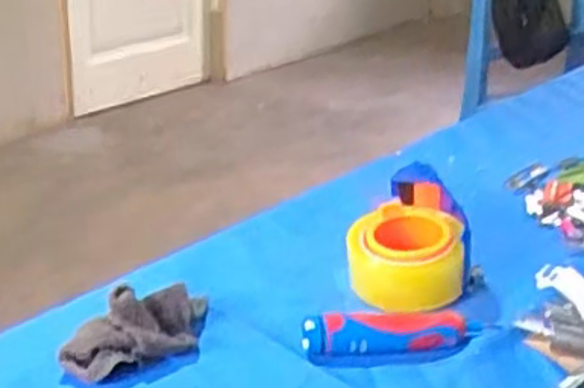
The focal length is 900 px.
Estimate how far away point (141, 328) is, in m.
0.674
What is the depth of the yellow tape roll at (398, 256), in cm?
80.1
